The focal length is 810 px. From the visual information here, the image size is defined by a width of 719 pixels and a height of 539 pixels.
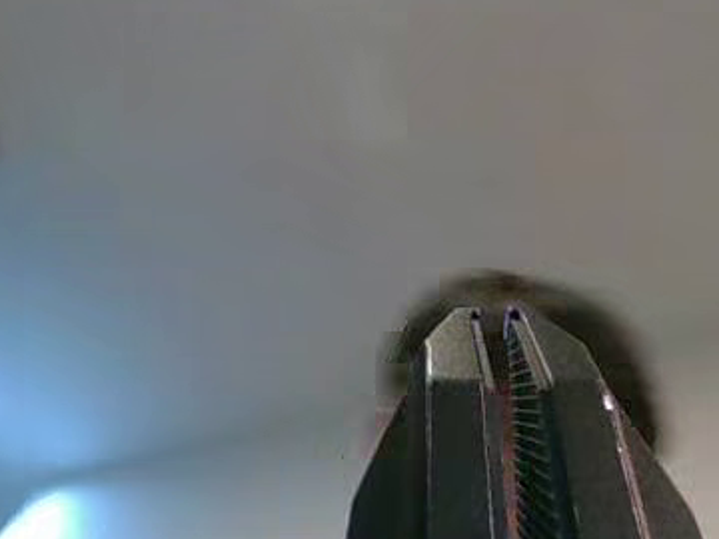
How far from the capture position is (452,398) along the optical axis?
8.1 centimetres

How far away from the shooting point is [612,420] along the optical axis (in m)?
0.08

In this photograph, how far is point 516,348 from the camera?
97 mm

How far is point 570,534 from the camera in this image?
7.0 centimetres

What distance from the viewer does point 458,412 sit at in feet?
0.26

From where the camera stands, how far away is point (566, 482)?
7.4 cm

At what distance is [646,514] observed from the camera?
0.07 metres

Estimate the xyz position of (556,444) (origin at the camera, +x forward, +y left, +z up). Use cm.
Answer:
(7.8, -1.9, -1.7)

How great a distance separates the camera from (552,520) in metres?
0.07

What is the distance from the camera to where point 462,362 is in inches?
3.48
